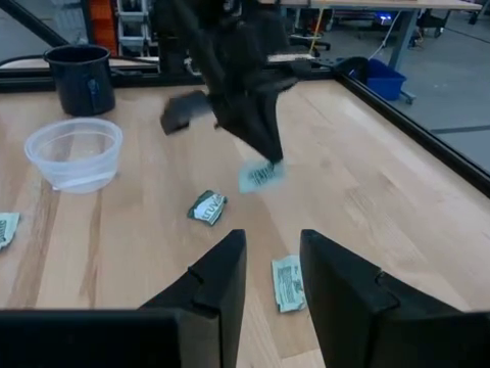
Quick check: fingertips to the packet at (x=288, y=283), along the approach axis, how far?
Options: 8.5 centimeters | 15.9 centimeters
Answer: 15.9 centimeters
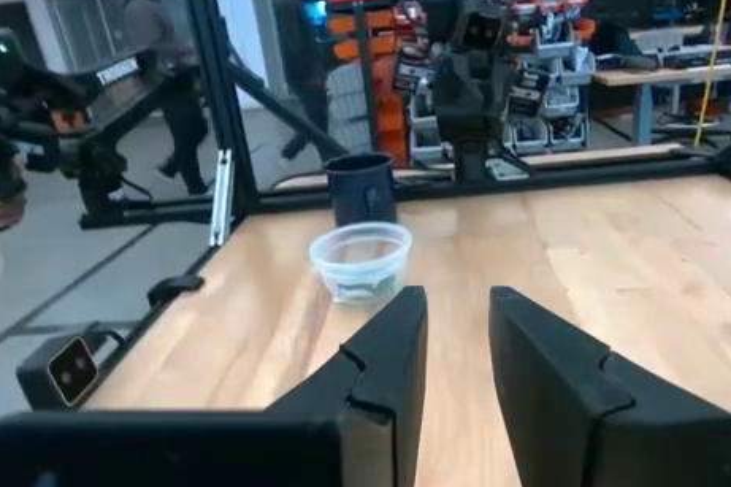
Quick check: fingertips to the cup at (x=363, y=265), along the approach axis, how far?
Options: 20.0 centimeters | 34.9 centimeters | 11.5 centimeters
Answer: 34.9 centimeters
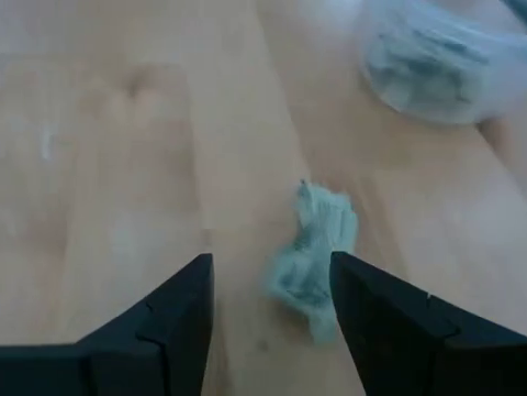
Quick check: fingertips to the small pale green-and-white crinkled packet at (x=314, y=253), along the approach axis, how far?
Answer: 0.8 centimeters
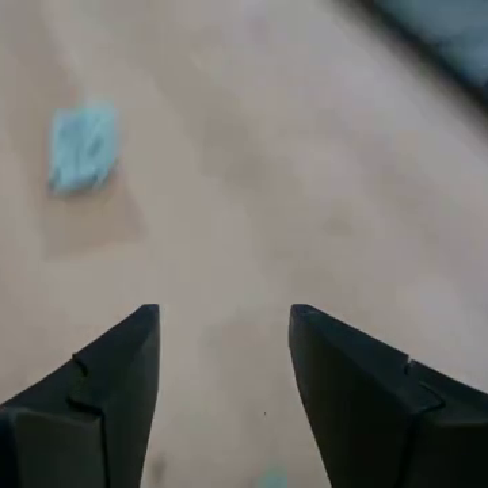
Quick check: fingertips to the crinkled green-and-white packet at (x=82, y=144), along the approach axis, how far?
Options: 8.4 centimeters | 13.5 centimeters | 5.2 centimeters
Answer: 13.5 centimeters
